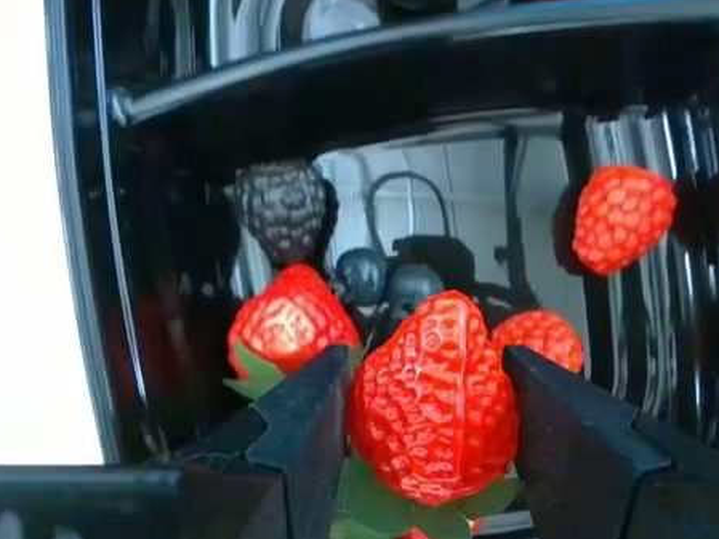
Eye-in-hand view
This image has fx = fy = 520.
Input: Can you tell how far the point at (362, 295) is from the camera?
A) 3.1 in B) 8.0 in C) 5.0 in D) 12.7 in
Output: C
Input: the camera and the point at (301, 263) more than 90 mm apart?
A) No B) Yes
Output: B
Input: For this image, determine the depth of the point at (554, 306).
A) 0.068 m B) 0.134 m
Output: B
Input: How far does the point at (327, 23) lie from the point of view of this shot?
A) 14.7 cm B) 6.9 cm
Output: A
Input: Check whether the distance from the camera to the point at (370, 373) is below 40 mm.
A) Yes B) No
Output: B
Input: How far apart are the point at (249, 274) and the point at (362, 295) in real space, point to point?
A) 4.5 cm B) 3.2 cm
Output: B
